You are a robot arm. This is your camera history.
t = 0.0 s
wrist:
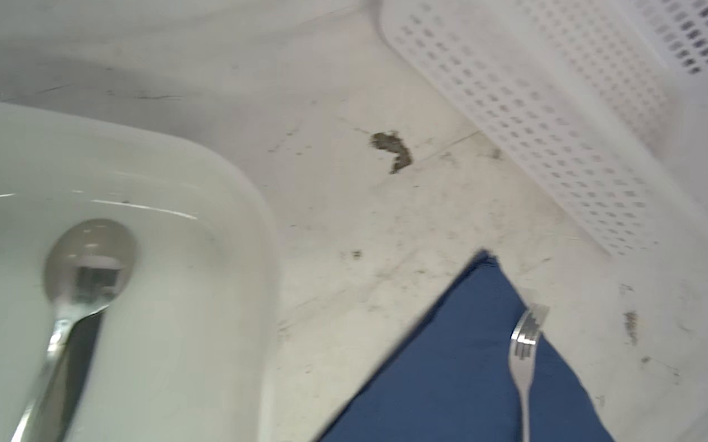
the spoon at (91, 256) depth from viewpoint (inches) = 7.6
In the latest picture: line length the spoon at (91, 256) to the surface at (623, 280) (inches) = 15.5
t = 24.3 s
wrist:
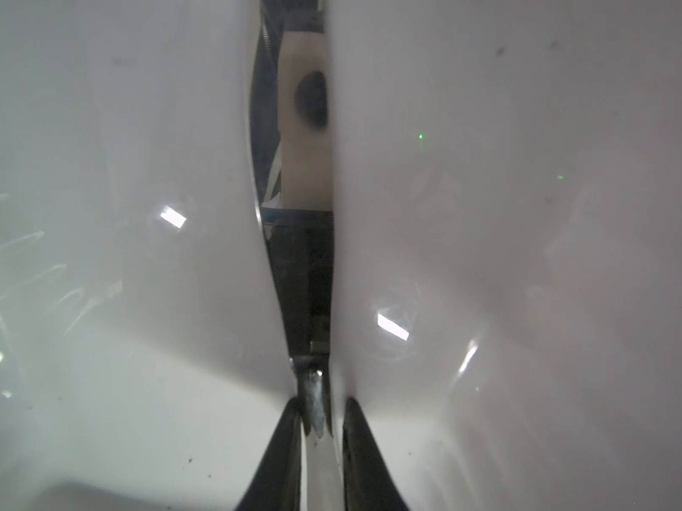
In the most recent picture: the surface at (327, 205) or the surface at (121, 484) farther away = surface at (121, 484)
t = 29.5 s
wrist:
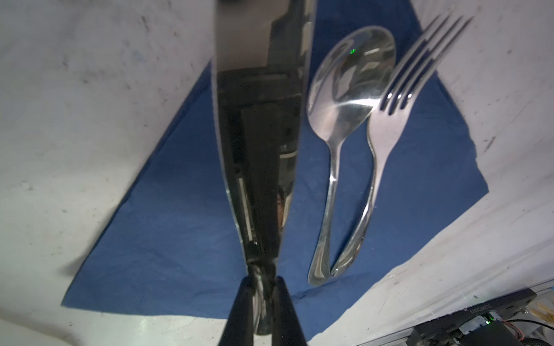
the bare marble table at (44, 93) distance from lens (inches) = 2.7
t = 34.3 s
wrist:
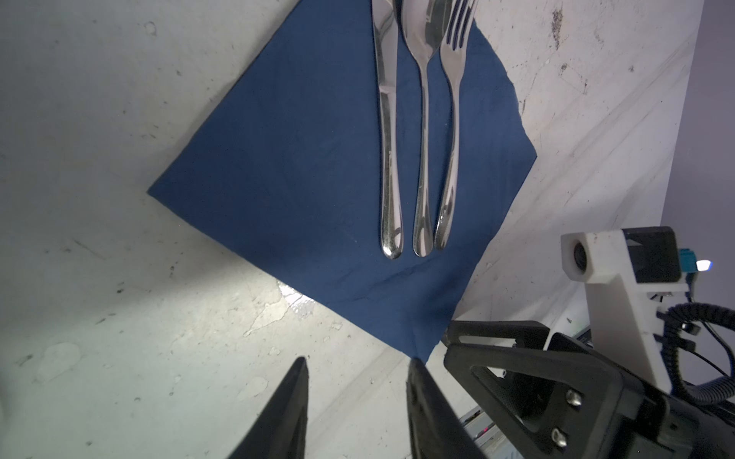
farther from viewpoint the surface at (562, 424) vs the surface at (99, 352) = surface at (562, 424)
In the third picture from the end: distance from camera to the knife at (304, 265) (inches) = 2.7
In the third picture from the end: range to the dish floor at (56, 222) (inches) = 2.3
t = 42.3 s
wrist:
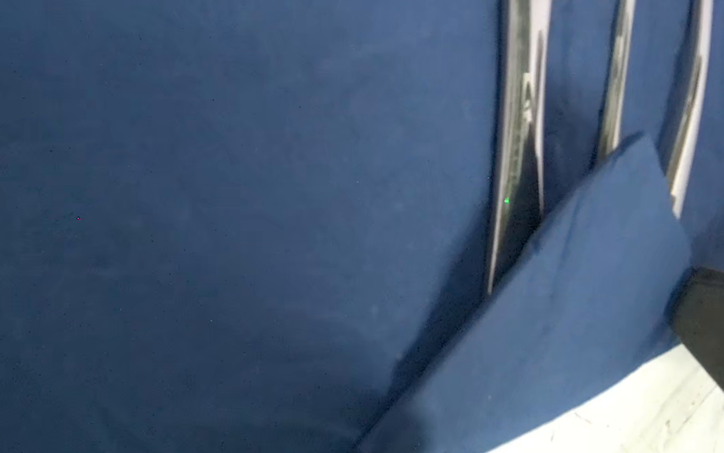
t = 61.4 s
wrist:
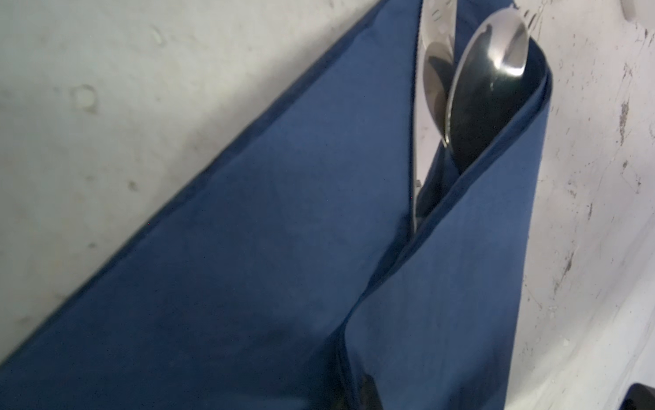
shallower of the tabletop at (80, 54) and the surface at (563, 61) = tabletop at (80, 54)
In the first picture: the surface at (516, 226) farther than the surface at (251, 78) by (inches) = 2.1
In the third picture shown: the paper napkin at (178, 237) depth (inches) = 4.5
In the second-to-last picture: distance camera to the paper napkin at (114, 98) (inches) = 2.5
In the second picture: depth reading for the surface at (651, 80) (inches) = 2.2
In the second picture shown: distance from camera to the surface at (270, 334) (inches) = 3.1
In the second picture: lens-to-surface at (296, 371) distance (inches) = 3.4
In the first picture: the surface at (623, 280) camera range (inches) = 12.8
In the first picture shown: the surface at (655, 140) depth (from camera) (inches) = 14.2
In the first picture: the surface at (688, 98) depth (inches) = 14.9
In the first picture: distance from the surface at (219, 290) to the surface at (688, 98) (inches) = 18.1
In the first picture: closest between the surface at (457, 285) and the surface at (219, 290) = surface at (219, 290)
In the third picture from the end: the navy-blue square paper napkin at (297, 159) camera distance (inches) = 5.3
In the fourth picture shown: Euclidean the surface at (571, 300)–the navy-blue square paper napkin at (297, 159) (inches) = 14.4
